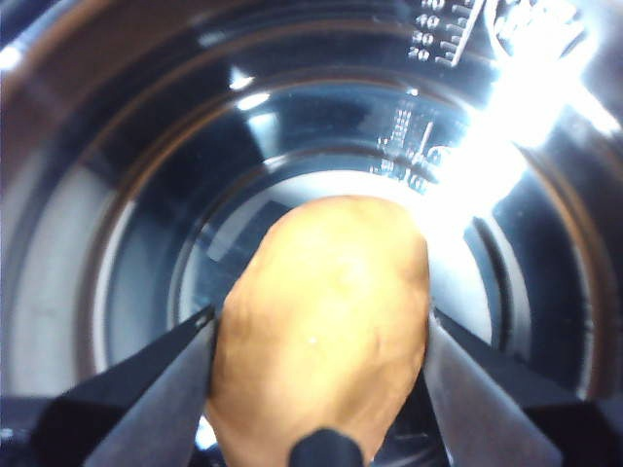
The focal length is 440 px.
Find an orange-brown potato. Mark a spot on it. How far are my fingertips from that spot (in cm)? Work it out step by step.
Where the fingertips would meet: at (318, 316), depth: about 13.4 cm
Orange-brown potato: at (321, 293), depth: about 10.8 cm
Forward = object depth - fingertip depth = 10.8 - 13.4 = -2.6 cm
Right of the fingertips: about 0.1 cm
Down from the fingertips: about -1.1 cm
Total distance = sqrt(forward^2 + right^2 + down^2) = sqrt((-2.6)^2 + 0.1^2 + (-1.1)^2) = 2.8 cm
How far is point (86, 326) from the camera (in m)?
0.142
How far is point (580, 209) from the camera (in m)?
0.141
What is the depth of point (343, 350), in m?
0.102
